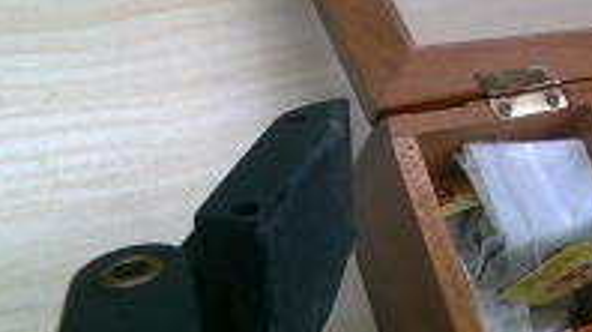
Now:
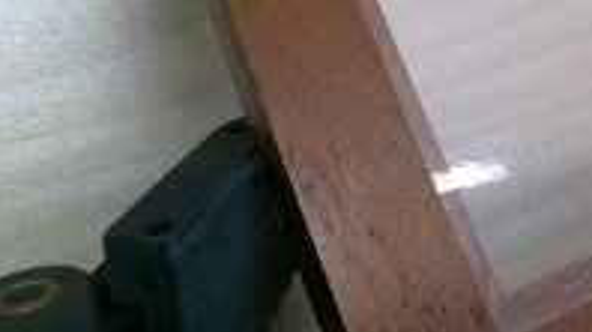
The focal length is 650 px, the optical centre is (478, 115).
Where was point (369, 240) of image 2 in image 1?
[354, 13]
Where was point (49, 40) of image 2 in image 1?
out of view
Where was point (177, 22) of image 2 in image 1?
out of view
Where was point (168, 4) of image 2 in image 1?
out of view
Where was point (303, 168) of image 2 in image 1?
out of view
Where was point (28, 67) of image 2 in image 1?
out of view
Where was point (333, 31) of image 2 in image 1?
out of view
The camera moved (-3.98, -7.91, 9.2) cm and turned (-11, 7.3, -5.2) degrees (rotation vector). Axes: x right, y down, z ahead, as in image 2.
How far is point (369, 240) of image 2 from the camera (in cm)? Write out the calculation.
In image 1: (354, 13)
Lens distortion: small
Without the rotation = (354, 13) rotated by (11, -7.3, 5.2) degrees = (273, -142)
Disparity in y = -142 − 240 = -382 px
Pixels from centre = -142 − 115 = -257 px
Depth = (focal length × move down − pixels from centre × move ahead) ÷ disparity = (650 × (-7.91) − (-257) × 9.2) ÷ (-382) = (-5141.5 − (-2364.4)) ÷ (-382) = -2777.1 ÷ (-382) = 7.3 cm
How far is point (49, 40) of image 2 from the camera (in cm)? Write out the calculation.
In image 1: out of view, so can't triangulate
Depth by eye ≈ 10.0 cm
